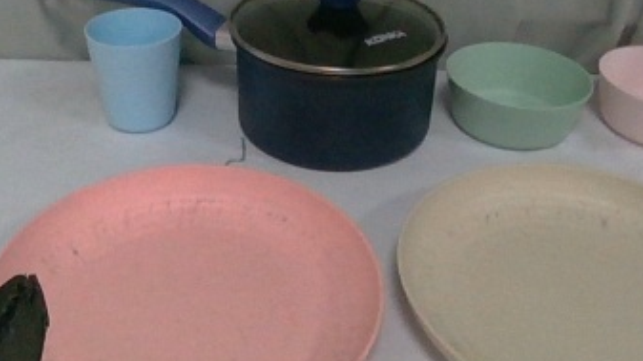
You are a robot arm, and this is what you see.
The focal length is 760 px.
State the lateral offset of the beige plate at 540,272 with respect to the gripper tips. 0.16m right
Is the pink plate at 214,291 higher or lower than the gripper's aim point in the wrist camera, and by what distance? 0.25m down
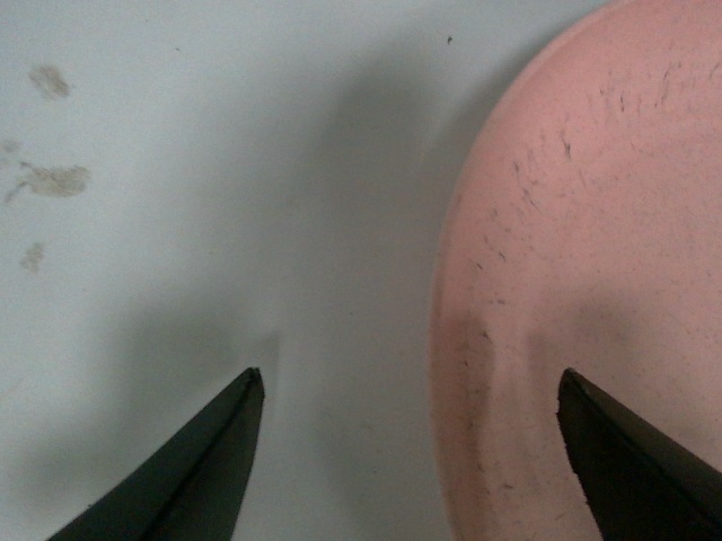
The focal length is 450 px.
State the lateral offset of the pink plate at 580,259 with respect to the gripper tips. 0.05m right
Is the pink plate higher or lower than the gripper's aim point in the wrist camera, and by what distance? 0.01m up
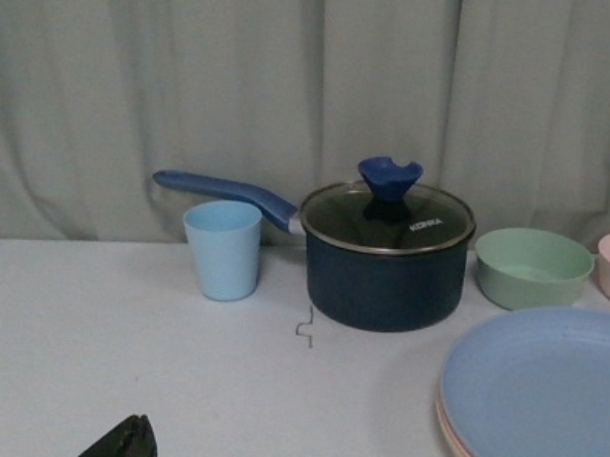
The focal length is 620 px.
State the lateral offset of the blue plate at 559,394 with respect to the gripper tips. 0.17m right
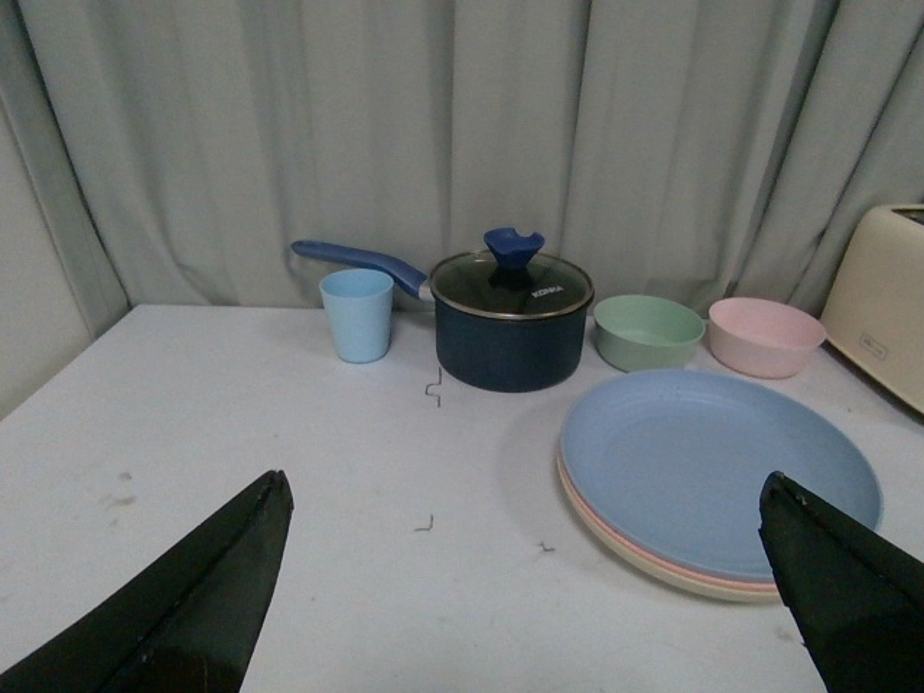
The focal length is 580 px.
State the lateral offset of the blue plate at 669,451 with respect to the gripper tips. 0.17m right
